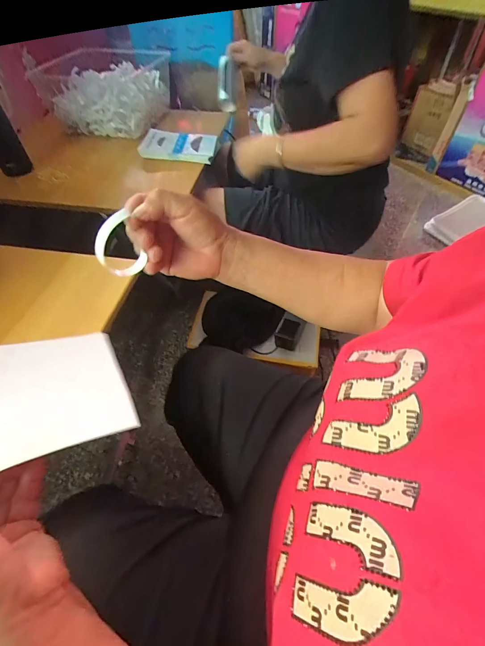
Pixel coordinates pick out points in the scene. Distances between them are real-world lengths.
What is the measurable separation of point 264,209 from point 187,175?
0.736ft

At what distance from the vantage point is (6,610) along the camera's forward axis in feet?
0.547

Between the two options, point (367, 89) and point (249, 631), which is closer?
point (249, 631)

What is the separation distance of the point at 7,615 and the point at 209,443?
1.166 feet

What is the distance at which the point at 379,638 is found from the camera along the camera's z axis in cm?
11.0

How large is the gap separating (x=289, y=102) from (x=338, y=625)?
2.219 ft

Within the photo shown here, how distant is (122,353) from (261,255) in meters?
0.856

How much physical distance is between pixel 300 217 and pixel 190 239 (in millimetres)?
681

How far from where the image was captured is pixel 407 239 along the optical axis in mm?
1517

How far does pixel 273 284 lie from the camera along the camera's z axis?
12.33 inches

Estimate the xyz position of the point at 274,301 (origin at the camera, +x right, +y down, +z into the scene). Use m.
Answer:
(0.035, -0.023, 0.334)

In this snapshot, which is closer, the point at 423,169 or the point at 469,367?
the point at 469,367

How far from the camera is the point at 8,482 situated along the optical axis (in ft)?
0.749

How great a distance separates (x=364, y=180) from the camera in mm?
792

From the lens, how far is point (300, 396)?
0.436 meters

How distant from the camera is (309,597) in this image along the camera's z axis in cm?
14.1

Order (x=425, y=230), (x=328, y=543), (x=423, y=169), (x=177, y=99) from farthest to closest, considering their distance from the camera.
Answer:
1. (x=423, y=169)
2. (x=425, y=230)
3. (x=177, y=99)
4. (x=328, y=543)

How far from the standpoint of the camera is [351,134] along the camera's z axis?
0.562 metres

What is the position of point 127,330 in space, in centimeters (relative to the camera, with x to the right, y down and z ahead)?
(-38.9, 2.6, 104.7)

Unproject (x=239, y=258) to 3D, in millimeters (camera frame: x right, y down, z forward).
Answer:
(-3, -62, 298)

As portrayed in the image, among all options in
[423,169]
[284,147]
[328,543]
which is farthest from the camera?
[423,169]

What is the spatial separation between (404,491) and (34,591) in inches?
8.53
